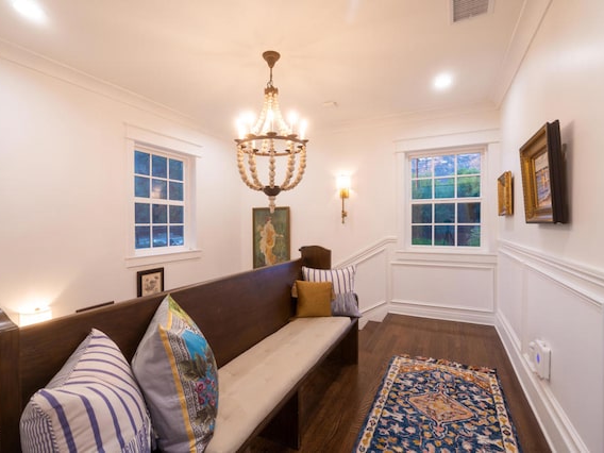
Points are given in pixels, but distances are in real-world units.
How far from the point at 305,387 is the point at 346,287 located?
0.89 meters

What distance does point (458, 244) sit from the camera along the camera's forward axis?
13.0 feet

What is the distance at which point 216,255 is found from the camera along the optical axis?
452cm

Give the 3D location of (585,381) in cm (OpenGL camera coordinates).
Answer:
(122, -67, -139)

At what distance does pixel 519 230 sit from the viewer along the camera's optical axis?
2605mm

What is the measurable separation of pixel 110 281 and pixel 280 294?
1.84 metres

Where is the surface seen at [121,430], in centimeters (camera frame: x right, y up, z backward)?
(-54, -61, -91)

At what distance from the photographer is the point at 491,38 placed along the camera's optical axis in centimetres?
241

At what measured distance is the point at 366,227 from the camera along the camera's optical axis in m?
4.26

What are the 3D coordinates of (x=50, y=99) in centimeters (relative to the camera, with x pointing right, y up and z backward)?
(-219, 110, -260)

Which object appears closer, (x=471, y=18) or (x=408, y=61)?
(x=471, y=18)

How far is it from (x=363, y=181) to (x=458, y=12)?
2.33 metres

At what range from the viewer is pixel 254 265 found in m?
5.01

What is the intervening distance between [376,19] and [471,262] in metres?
2.90

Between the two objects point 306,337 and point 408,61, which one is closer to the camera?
point 306,337

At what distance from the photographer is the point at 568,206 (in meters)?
1.58

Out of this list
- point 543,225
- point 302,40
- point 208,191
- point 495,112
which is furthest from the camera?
point 208,191

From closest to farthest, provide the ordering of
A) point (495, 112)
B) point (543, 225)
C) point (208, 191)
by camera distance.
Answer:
point (543, 225) → point (495, 112) → point (208, 191)

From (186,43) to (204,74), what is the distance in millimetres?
528

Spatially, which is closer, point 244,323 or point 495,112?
point 244,323

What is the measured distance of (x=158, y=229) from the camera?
3803mm

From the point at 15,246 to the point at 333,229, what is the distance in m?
3.45

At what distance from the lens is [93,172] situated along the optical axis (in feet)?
9.54
